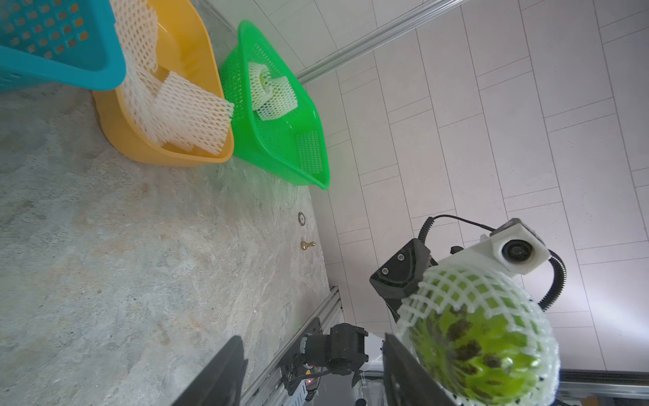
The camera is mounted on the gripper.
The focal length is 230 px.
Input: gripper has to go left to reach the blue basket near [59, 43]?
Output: yes
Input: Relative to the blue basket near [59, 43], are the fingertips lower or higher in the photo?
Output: lower
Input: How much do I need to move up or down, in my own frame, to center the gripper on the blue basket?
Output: 4.8 inches up
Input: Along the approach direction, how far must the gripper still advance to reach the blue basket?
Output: approx. 6.6 inches
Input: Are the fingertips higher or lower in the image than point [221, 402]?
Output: higher
